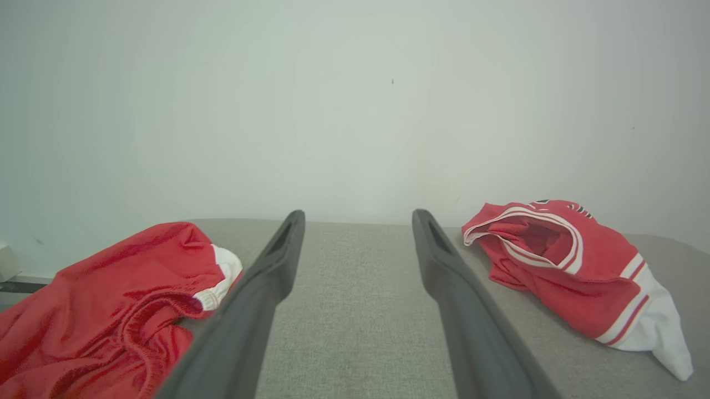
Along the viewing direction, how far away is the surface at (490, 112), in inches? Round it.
22
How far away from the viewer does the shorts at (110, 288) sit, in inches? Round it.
10
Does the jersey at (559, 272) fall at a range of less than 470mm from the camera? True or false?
True.
